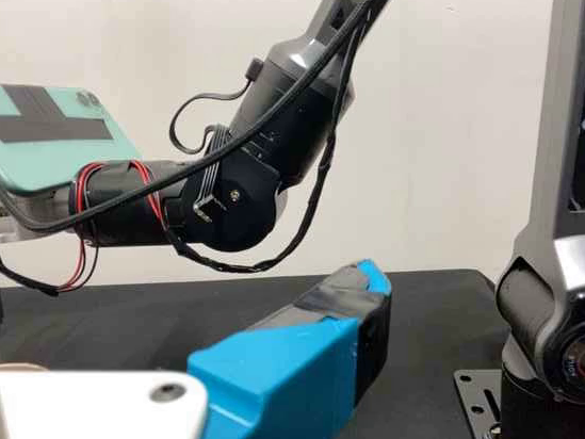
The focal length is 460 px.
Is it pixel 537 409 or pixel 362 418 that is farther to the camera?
pixel 362 418

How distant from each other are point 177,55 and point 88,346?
390 mm

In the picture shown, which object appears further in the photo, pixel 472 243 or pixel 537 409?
pixel 472 243

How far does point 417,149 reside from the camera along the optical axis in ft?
2.287

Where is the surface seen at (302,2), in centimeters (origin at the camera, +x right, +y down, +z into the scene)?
(1.3, -29.0, 62.9)

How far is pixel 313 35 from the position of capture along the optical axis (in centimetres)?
26.9

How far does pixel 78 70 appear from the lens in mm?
682

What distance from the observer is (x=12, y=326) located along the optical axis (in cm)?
61.4

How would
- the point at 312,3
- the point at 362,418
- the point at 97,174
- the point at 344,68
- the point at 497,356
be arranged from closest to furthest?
the point at 344,68 < the point at 97,174 < the point at 362,418 < the point at 497,356 < the point at 312,3

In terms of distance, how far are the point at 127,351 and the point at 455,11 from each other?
2.018ft

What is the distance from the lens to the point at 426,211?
2.361ft

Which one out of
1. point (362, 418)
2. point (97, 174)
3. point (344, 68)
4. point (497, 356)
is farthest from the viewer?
point (497, 356)

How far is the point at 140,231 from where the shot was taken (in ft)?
1.005

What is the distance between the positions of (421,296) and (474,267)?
0.156m

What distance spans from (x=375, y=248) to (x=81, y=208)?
506 millimetres

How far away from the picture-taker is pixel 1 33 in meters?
0.683

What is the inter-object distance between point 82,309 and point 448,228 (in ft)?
1.785

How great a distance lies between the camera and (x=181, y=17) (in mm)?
642

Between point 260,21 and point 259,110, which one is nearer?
point 259,110

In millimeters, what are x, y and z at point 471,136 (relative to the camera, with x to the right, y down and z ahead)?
(266, -123, 688)

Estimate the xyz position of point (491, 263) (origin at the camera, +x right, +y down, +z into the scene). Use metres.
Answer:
(0.316, 0.070, 0.732)

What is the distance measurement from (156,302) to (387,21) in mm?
508

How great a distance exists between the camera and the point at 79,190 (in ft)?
1.003
